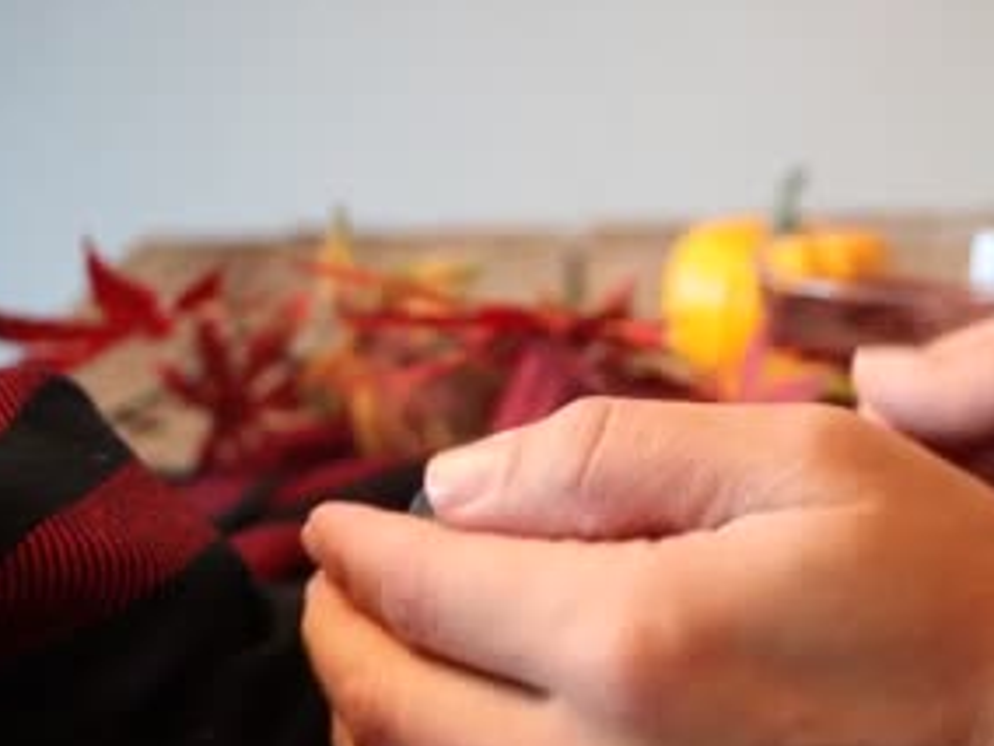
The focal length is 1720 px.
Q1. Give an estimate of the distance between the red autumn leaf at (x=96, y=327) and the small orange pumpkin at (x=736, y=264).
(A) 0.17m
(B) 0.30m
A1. A

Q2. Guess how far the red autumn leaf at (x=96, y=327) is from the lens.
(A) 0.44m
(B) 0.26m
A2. A

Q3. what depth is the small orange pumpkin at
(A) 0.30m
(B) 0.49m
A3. B

